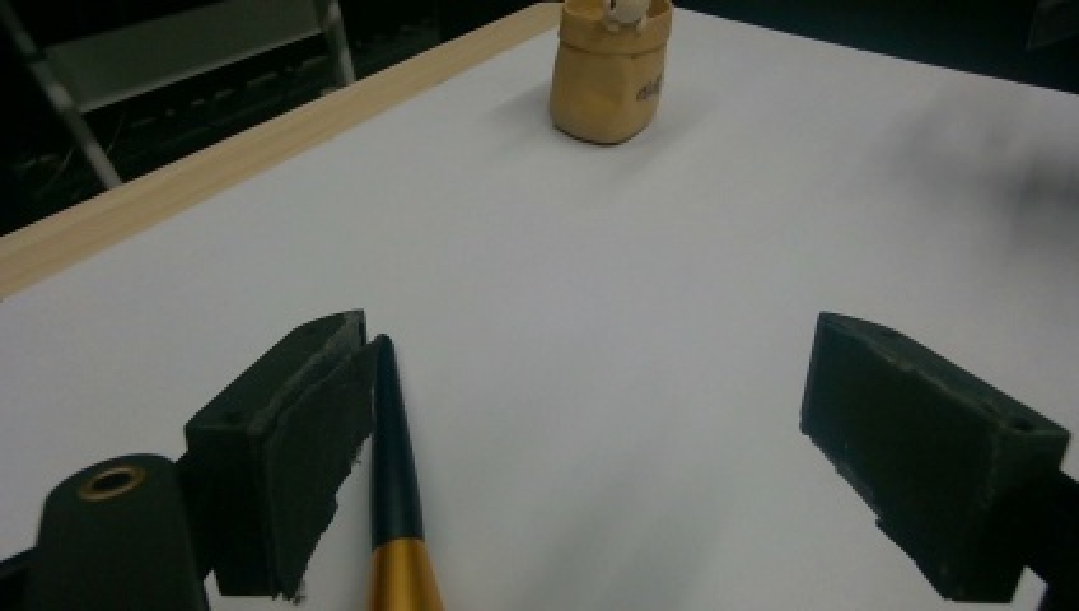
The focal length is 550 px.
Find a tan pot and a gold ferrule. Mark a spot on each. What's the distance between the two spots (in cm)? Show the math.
Tan pot: pixel (609, 62), depth ≈ 33.9 cm
Gold ferrule: pixel (405, 563), depth ≈ 16.7 cm
Gap across the image ≈ 24.3 cm
Depth gap = 33.9 - 16.7 = 17.2 cm
Total distance = sqrt(gap across the image^2 + depth gap^2) = sqrt(24.3^2 + 17.2^2) = 29.8 cm
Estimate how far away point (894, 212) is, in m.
0.330
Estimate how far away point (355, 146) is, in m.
0.371
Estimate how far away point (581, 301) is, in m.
0.274
